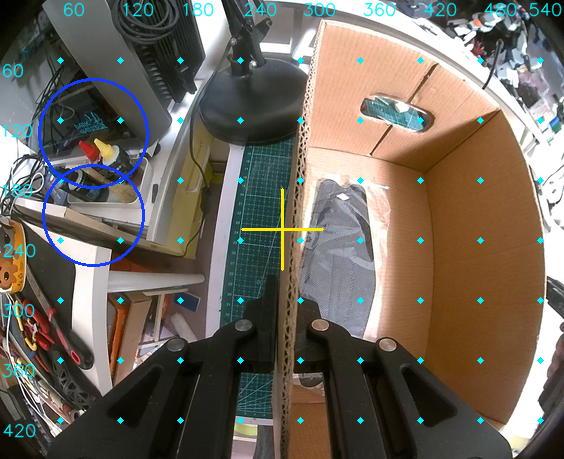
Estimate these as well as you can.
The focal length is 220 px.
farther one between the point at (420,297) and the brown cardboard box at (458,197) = the point at (420,297)
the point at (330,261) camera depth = 208 mm
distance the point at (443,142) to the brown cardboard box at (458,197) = 63 mm
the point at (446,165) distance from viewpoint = 191 mm
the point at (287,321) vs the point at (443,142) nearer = the point at (287,321)
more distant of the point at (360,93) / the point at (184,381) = the point at (360,93)
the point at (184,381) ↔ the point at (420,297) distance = 247 mm
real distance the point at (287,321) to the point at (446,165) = 255 mm
